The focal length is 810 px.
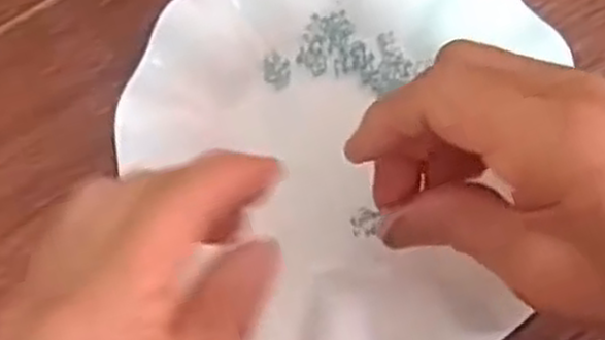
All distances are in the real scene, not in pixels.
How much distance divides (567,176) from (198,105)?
17.1 centimetres

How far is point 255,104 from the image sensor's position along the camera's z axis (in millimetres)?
347

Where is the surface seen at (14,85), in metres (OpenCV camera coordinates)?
(-0.130, -0.038, 0.359)

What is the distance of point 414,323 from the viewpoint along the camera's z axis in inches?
12.32

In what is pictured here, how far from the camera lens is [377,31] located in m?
0.349

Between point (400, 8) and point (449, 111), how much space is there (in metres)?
0.127

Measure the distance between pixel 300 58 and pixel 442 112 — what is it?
12.8cm

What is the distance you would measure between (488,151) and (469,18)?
129 millimetres

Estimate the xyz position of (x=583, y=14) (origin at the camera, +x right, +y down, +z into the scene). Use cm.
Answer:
(12.6, -6.9, 35.9)

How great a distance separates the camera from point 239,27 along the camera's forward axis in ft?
1.133

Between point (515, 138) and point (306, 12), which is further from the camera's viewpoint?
point (306, 12)

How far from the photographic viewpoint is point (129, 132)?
331 mm

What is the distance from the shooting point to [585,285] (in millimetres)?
228

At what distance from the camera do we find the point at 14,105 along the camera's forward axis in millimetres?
359

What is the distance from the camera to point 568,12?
360mm

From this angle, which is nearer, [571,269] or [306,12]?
[571,269]

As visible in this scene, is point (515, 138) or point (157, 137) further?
point (157, 137)

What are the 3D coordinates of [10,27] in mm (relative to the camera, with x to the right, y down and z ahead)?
(-132, -65, 359)

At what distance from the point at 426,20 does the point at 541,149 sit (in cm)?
13.8

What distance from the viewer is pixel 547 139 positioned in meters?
0.220
